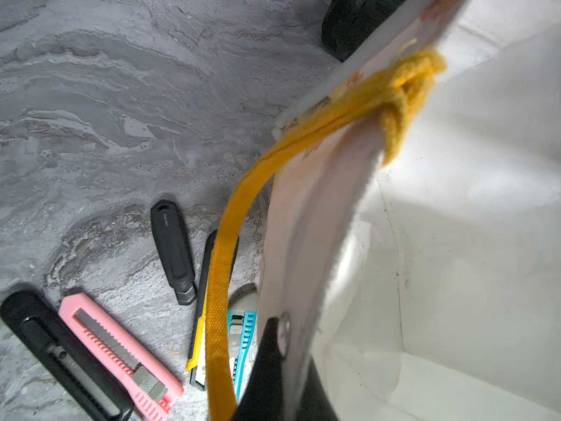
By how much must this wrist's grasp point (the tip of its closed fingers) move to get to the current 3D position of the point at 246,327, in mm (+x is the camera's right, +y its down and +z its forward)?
(-40, 75, 170)

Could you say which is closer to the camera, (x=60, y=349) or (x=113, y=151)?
(x=60, y=349)

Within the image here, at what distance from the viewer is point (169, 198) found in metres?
0.276

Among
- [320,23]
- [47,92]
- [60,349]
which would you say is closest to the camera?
[60,349]

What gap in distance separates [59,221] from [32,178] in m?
0.049

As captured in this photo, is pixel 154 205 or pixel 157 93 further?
pixel 157 93

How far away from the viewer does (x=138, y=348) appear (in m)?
0.240

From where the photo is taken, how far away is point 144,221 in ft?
0.873

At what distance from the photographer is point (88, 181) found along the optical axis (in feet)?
0.843

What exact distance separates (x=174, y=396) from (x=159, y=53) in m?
0.369

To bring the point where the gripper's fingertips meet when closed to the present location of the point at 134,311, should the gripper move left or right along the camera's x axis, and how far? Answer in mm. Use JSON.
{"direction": "left", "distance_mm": 152}

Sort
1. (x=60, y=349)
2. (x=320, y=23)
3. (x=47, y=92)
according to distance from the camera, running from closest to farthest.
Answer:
(x=60, y=349), (x=47, y=92), (x=320, y=23)

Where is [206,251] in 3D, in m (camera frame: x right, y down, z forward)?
(-0.080, 0.041, 0.261)

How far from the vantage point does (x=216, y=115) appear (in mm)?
307

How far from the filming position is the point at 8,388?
0.219 metres

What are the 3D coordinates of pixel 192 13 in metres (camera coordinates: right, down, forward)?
(-0.122, -0.258, 0.321)

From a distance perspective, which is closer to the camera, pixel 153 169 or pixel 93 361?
pixel 93 361

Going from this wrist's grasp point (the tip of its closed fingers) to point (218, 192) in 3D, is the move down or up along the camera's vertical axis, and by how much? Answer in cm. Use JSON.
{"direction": "up", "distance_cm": 6.8}

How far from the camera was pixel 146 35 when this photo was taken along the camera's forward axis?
0.299 metres

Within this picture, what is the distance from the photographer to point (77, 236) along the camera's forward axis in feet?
0.812

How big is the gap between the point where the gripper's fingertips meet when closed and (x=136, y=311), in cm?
22.1

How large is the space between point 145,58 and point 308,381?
0.366 metres

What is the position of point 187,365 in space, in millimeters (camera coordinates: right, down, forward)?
(-94, 147, 248)

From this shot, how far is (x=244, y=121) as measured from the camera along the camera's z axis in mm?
316

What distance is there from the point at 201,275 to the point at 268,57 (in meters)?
0.300

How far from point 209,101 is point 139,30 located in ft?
0.396

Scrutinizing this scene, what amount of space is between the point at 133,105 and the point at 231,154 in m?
0.125
